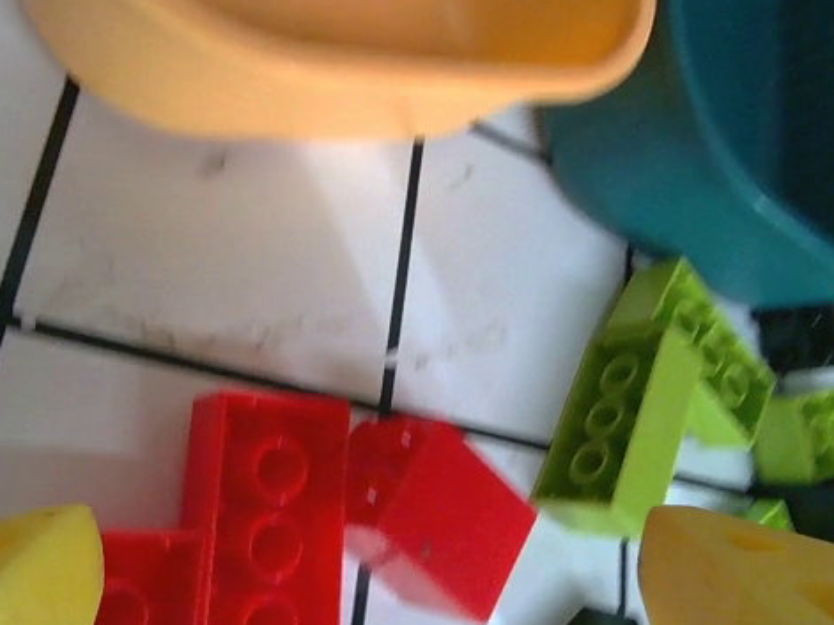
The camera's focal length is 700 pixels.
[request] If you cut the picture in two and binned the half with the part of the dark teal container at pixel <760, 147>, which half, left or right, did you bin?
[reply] right
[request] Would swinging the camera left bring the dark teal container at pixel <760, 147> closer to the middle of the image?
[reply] no
